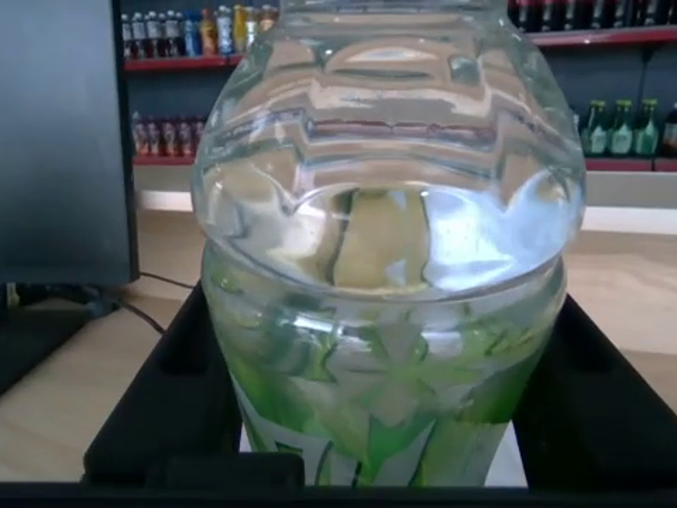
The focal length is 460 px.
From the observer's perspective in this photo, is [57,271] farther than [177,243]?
No

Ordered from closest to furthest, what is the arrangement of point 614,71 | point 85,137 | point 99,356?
1. point 85,137
2. point 99,356
3. point 614,71

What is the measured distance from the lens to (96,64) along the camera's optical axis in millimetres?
400

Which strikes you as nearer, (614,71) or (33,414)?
(33,414)

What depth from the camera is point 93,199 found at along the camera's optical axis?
41.6 cm

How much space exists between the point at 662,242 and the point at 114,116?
20.09 inches

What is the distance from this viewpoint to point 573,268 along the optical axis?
46.4cm

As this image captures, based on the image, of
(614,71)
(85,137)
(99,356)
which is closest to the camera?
(85,137)

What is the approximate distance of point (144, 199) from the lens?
443 millimetres

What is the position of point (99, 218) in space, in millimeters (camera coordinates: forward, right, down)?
(417, -218, -33)

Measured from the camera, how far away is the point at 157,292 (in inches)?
24.19

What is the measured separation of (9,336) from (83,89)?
0.312 metres

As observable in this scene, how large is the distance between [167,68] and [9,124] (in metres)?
1.508

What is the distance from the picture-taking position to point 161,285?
61.1 cm

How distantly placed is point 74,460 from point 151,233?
11.41 inches

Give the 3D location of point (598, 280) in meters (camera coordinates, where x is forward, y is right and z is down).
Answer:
(0.460, 0.257, 0.026)

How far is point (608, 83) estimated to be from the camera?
5.300 feet

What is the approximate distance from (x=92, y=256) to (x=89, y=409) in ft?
0.464

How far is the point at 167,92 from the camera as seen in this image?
6.150 ft

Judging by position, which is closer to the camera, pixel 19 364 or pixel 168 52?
pixel 19 364

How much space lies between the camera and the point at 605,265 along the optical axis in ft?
1.488

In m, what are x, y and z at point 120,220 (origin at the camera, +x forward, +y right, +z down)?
(0.414, -0.197, -0.030)

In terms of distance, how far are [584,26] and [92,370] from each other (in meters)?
1.625
